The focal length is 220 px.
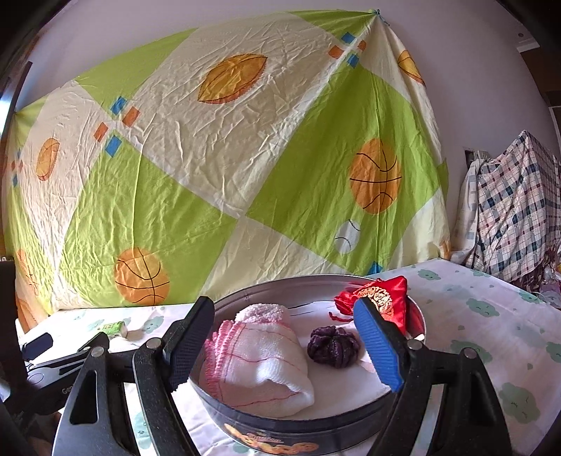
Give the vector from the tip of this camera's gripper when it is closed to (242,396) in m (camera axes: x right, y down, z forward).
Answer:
(-0.039, 0.106, 0.030)

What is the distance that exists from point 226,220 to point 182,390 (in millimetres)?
301

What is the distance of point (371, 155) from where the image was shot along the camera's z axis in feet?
1.343

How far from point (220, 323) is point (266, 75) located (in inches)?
18.32

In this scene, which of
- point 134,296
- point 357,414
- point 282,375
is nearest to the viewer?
point 357,414

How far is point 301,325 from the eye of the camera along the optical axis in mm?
313

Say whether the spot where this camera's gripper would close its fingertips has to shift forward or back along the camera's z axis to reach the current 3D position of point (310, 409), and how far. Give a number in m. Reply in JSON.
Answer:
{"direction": "forward", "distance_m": 0.031}

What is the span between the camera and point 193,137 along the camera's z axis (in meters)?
0.350

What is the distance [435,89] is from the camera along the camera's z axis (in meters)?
0.397

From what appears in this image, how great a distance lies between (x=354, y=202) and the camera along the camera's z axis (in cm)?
43.1

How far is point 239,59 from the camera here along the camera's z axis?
32.7cm

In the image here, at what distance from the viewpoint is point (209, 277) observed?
0.434m

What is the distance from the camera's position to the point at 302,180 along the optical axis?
416 millimetres

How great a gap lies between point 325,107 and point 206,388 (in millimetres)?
488

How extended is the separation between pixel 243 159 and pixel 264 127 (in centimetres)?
7.6

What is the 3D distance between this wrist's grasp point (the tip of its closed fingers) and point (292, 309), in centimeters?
24.2

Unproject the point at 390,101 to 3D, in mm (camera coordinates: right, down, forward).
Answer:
(256, -336, 388)

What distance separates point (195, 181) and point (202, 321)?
33.3 centimetres

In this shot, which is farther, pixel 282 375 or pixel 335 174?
pixel 335 174

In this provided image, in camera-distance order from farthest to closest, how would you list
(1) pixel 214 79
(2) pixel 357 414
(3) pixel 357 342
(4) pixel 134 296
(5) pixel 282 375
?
1. (4) pixel 134 296
2. (1) pixel 214 79
3. (3) pixel 357 342
4. (5) pixel 282 375
5. (2) pixel 357 414

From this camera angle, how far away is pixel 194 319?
0.091 meters

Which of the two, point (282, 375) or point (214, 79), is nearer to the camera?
point (282, 375)

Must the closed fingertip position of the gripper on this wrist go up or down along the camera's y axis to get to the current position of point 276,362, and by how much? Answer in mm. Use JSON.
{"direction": "down", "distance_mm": 75}

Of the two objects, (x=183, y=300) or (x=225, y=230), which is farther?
(x=183, y=300)

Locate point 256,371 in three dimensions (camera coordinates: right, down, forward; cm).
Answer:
(-2.4, 11.9, 17.0)

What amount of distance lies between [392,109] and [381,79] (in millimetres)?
89

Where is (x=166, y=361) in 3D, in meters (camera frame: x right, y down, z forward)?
(-0.045, 0.046, 0.065)
